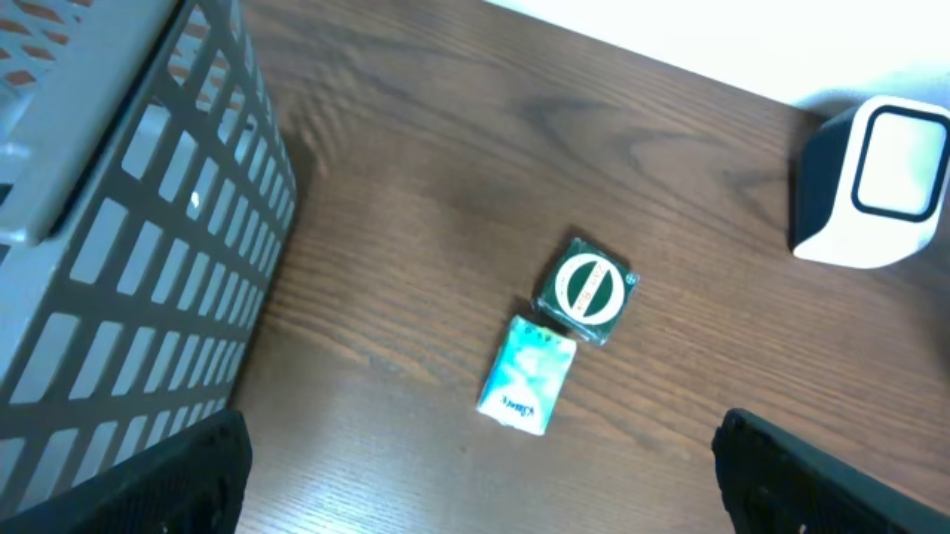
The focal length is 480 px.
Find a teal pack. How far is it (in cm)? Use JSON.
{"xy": [536, 353], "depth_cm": 35.5}
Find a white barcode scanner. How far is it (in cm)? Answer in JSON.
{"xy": [872, 169], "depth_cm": 37.1}
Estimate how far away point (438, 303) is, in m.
0.390
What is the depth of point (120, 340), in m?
0.174
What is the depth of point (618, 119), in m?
0.446
